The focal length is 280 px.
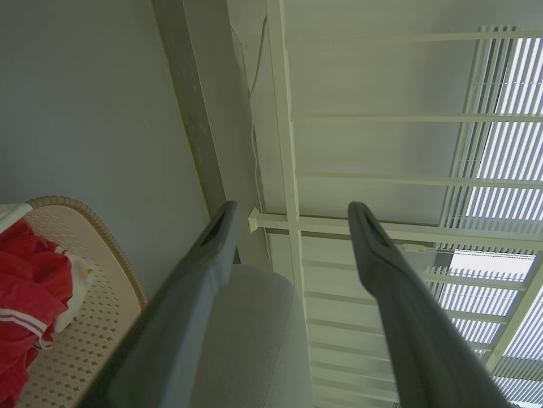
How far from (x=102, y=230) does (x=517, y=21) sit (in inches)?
40.90

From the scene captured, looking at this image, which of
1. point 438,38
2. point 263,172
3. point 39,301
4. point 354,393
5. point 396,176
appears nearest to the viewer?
point 39,301

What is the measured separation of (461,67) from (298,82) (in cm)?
50.4

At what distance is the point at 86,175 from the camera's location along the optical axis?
0.482 meters

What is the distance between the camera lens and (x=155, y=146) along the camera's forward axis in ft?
2.091

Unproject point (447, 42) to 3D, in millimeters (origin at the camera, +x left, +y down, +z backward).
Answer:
(-513, -470, -756)

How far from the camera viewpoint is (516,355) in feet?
4.073

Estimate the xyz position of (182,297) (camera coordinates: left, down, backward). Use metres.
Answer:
(0.023, 0.024, -0.072)

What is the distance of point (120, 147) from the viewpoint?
0.546 metres

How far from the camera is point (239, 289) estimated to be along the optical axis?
0.689 metres

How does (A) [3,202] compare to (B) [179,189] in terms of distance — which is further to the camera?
(B) [179,189]

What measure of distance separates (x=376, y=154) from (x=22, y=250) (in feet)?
3.286

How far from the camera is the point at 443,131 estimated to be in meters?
0.888

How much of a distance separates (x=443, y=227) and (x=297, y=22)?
2.764 ft

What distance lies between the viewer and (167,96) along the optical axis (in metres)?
0.661

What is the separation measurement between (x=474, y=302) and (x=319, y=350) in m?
0.747

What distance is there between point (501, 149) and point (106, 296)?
101.2 cm

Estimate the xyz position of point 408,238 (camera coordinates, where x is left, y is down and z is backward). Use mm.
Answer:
(-454, 114, -908)

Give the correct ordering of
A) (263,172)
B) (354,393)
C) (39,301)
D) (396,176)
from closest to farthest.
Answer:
(39,301) → (396,176) → (263,172) → (354,393)

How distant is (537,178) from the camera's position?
74.6 cm

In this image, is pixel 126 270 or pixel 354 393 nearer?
pixel 126 270

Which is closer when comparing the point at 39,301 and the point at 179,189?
the point at 39,301

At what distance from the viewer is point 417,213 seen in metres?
1.060
